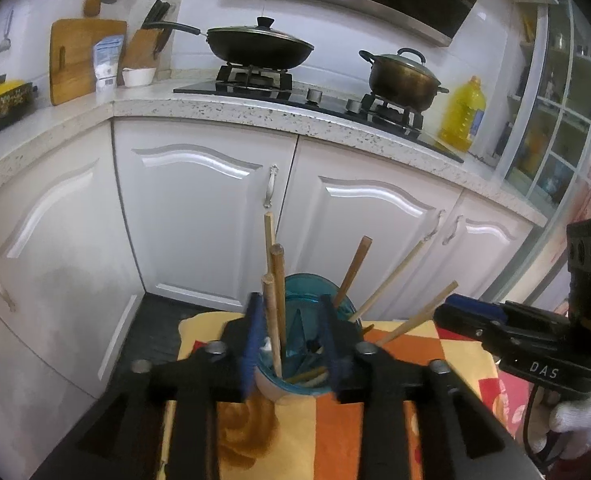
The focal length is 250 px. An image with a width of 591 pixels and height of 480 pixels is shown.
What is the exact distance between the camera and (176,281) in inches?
30.52

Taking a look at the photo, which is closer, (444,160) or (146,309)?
(444,160)

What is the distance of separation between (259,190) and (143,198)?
0.320m

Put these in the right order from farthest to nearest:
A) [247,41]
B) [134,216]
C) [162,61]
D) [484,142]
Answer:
[484,142], [162,61], [134,216], [247,41]

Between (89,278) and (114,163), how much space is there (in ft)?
0.984

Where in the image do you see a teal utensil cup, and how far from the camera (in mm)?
(307, 366), 256 mm

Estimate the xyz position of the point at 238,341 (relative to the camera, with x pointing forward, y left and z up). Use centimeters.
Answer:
(8.4, 2.1, -3.7)

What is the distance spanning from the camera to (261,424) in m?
0.249

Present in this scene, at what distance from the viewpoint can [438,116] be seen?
0.894 metres

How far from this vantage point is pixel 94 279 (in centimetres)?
48.2

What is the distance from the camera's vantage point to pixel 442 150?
53.3 cm

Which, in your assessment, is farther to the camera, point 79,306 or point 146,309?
point 146,309

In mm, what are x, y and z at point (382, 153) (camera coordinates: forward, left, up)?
(468, -179, 178)

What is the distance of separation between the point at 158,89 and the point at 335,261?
689 mm

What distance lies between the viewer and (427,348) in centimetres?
38.5

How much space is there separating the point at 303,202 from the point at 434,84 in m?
0.561

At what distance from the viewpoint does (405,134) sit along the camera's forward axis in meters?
0.522

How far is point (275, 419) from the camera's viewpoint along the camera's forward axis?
258 millimetres
